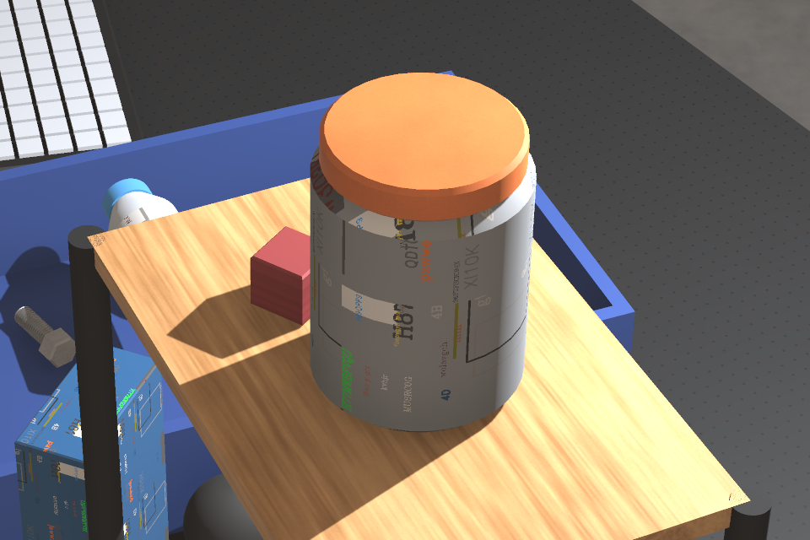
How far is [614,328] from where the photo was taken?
155.0cm

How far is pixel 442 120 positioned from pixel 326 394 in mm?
126

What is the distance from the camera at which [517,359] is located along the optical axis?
108.8 centimetres

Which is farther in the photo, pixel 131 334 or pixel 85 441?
pixel 131 334

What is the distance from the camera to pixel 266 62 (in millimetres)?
1869

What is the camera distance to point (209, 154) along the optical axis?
168.4 cm

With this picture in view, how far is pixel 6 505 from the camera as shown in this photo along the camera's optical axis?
144.3 cm

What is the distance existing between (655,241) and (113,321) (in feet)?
1.14

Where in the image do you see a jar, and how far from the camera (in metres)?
(420, 251), 1.021 metres

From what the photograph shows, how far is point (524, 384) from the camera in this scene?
1.11 metres

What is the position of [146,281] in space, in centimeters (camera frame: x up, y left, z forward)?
(-0.5, 11.0, 115.7)

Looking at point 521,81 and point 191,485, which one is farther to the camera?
point 521,81

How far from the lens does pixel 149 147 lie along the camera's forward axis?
1.66 m

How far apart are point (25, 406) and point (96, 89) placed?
0.994 ft

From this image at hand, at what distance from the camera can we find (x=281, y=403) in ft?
3.60

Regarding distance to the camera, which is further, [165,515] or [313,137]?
[313,137]

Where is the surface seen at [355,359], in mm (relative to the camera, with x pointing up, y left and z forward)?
(-35, 19, 1064)

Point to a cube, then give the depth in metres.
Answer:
[283, 276], 1.125 metres

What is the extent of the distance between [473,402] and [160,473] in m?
0.37
